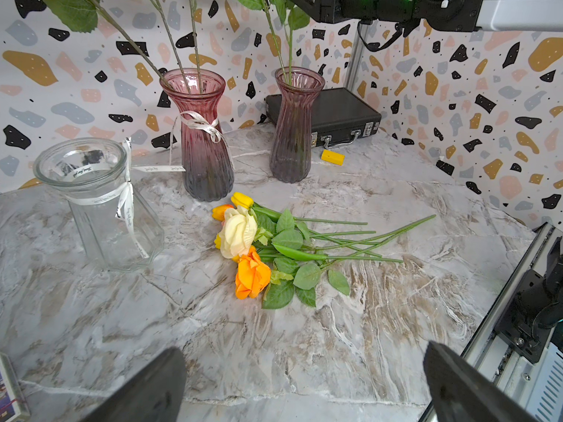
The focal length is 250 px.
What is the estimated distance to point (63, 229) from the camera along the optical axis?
1.560 ft

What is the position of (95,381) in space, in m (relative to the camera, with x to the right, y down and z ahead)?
(-0.232, 0.202, 0.333)

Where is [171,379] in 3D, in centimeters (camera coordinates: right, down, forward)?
(-3.7, 5.4, 8.8)

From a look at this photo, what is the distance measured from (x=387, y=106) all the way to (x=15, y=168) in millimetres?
972

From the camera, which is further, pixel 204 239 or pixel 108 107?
pixel 108 107

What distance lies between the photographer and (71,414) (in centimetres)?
31.1

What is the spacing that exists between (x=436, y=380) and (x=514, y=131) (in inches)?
31.36

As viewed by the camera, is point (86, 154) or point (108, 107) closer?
point (86, 154)

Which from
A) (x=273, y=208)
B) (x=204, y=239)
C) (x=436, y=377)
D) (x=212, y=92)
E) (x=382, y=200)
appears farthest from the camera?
(x=382, y=200)

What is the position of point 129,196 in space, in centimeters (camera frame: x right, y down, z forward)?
(-20.1, -1.7, 35.6)

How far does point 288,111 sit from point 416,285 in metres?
0.402

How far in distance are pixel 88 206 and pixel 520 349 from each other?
67.9 centimetres

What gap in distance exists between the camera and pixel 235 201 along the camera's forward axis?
496 millimetres

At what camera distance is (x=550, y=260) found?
0.375m

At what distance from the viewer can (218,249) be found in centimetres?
47.0

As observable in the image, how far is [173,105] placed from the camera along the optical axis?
2.064ft

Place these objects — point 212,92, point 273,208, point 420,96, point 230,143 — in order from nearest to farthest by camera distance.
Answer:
point 212,92, point 273,208, point 230,143, point 420,96

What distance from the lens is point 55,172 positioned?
0.326 metres

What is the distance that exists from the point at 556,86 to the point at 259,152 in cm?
70.4

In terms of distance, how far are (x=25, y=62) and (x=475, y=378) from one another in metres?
0.652

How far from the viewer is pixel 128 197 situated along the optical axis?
35.6cm

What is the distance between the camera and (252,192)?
57.2 cm

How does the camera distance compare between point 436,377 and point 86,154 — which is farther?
point 86,154
